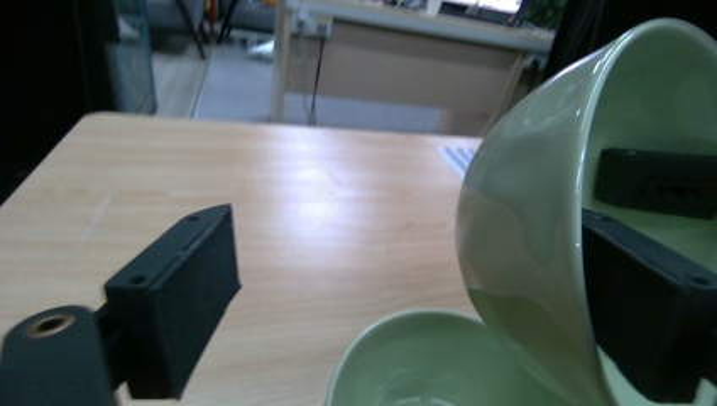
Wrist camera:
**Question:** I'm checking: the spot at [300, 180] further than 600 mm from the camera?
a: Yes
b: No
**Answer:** b

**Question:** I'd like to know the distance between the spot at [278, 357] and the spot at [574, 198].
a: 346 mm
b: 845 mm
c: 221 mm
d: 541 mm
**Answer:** c

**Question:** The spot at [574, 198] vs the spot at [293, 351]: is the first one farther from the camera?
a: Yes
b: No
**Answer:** b

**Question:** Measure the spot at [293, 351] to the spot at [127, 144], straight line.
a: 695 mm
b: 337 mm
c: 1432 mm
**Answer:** b

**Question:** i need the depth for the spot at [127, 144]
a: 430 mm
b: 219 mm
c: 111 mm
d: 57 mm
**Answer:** a

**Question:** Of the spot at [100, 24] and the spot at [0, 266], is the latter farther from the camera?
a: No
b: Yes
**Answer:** a

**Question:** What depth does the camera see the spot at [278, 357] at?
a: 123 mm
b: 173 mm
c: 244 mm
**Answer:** c

